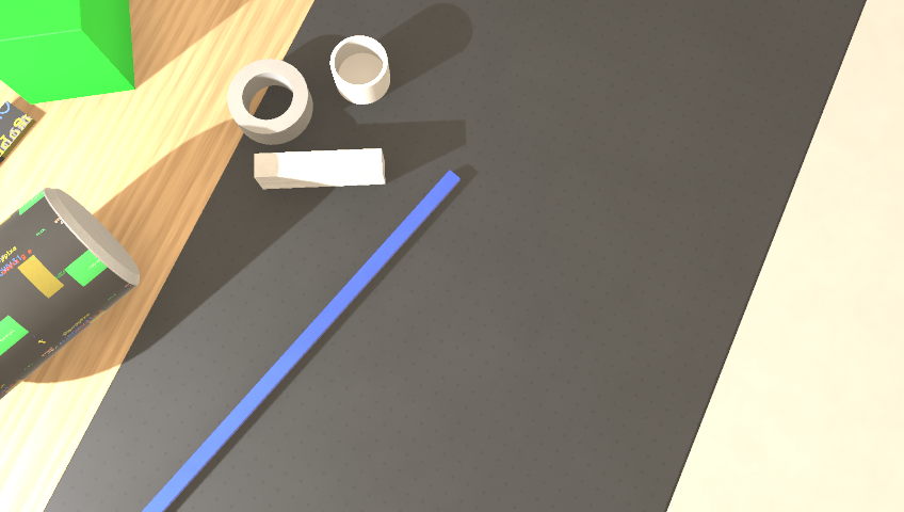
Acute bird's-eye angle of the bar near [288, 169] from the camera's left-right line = 2 deg
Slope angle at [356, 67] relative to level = 0 deg
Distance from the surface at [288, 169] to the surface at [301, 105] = 2 inches
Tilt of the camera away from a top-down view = 13 deg
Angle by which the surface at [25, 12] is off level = 0 deg
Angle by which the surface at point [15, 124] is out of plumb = 90 deg
